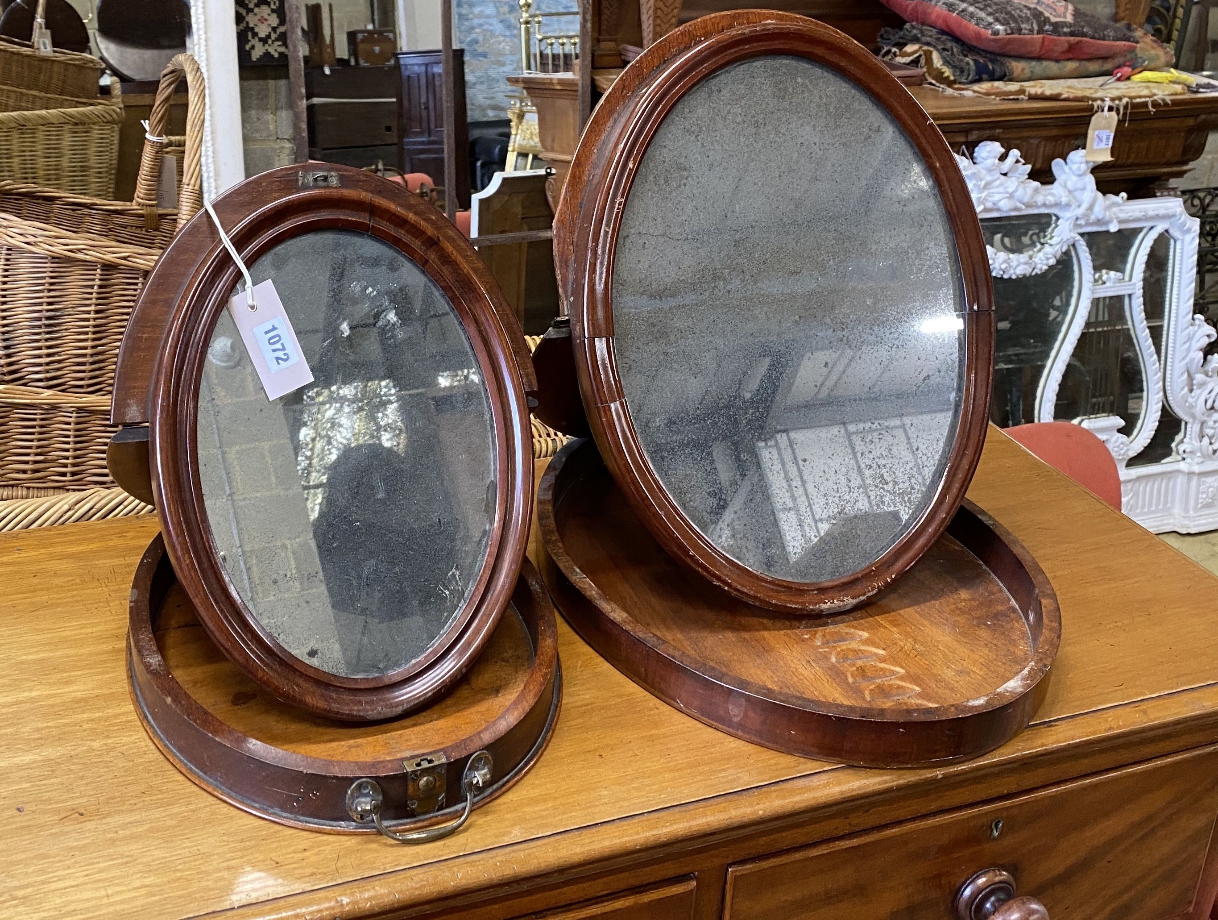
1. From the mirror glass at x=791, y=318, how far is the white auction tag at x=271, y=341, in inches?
12.5
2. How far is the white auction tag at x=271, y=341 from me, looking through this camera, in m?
0.923
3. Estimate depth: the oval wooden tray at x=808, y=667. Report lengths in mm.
1009
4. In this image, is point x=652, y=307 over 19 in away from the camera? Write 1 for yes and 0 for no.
1
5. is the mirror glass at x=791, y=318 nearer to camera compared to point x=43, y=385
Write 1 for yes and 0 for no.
1
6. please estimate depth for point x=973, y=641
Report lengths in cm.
104.5
